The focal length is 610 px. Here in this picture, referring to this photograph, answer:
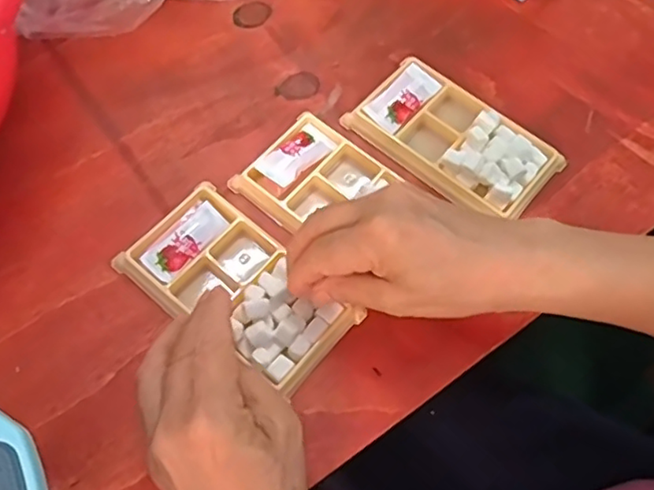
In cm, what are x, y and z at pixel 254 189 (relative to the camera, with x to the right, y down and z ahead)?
(-4.7, -3.6, 39.9)

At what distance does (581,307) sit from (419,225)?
3.68 inches

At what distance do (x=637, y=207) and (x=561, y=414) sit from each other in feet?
0.51

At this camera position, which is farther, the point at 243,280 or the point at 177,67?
the point at 177,67

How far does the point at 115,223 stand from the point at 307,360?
0.15 m

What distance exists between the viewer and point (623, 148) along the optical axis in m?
0.43

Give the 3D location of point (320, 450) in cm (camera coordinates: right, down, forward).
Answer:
(-0.4, 11.4, 33.8)

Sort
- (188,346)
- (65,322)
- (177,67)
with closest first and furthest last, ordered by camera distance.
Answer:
1. (188,346)
2. (65,322)
3. (177,67)

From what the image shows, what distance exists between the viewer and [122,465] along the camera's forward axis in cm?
33.1

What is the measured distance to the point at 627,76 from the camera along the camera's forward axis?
45.9 cm

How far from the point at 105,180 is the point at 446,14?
0.29 m

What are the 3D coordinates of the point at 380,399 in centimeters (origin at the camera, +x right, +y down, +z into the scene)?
(3.1, 8.9, 35.1)

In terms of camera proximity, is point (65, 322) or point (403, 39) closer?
point (65, 322)

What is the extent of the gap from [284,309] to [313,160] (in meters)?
0.11

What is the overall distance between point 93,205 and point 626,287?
318 mm

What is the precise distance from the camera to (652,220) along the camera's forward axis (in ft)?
1.34

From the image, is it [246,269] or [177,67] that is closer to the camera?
[246,269]

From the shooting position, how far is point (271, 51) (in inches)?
18.07

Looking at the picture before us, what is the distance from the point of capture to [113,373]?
353 mm

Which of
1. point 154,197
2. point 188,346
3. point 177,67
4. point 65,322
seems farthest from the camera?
point 177,67

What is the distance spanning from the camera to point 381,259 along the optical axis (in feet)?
0.97

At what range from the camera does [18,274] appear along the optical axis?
1.229 feet

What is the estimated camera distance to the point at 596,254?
30.5cm
